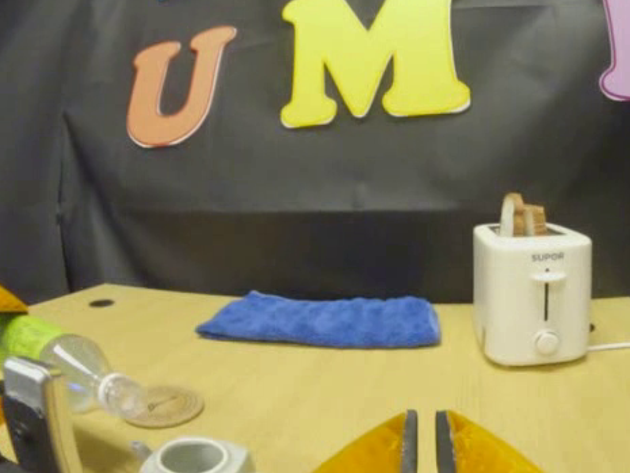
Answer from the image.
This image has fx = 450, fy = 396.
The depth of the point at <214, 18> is 87.0 centimeters.
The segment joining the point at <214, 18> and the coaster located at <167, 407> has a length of 89.7 centimeters.
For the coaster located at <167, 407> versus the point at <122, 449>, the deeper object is the coaster located at <167, 407>.
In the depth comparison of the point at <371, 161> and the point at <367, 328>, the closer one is the point at <367, 328>.
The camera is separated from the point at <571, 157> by 54.4 centimeters.
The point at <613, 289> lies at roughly 57.1 centimeters from the camera.
